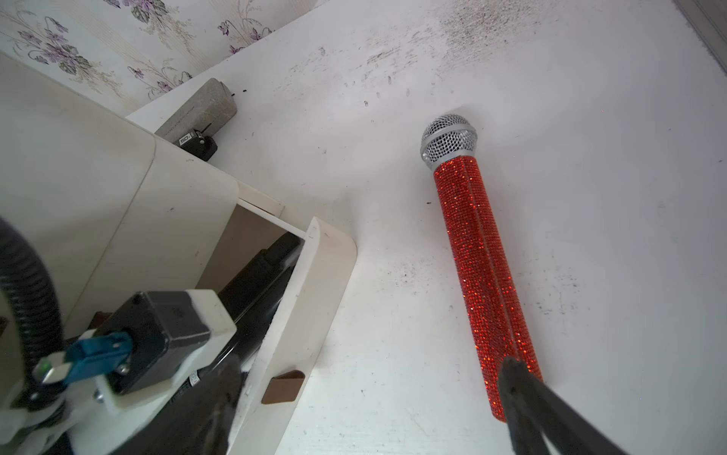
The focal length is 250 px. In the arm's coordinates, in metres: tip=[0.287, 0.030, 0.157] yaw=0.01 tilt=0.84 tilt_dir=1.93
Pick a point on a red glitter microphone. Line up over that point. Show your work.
Red glitter microphone: pixel (501, 334)
Spot straight below the gripper: (426, 338)
Offset right in the picture ≈ 0.058 m
Offset up in the picture ≈ 0.007 m
Picture right, in the arm's axes = (cos(yaw), sin(yaw)) = (cos(0.01), sin(0.01)) = (1.000, 0.010)
Picture up, in the arm's axes = (-sin(yaw), cos(yaw)) = (-0.010, 1.000)
Move = offset right × picture right + offset up × picture up = 0.058 × (1.000, 0.010) + 0.007 × (-0.010, 1.000) = (0.058, 0.008) m
Goal = tip + move = (0.287, 0.030) + (0.058, 0.008) = (0.345, 0.038) m
Distance to move = √(0.058² + 0.008²) = 0.059 m
Lined up already (within 0.02 m)? 0.059 ≥ 0.02, so no
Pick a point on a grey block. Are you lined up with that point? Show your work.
Grey block: pixel (210, 108)
Spot straight below the gripper: (426, 338)
Offset right in the picture ≈ -0.309 m
Offset up in the picture ≈ 0.302 m
Picture right, in the arm's axes = (cos(yaw), sin(yaw)) = (cos(0.01), sin(0.01)) = (1.000, 0.010)
Picture up, in the arm's axes = (-sin(yaw), cos(yaw)) = (-0.010, 1.000)
Move = offset right × picture right + offset up × picture up = -0.309 × (1.000, 0.010) + 0.302 × (-0.010, 1.000) = (-0.312, 0.299) m
Goal = tip + move = (0.287, 0.030) + (-0.312, 0.299) = (-0.025, 0.329) m
Distance to move = √((-0.312)² + 0.299²) = 0.432 m
Lined up (within 0.02 m)? 0.432 ≥ 0.02, so no
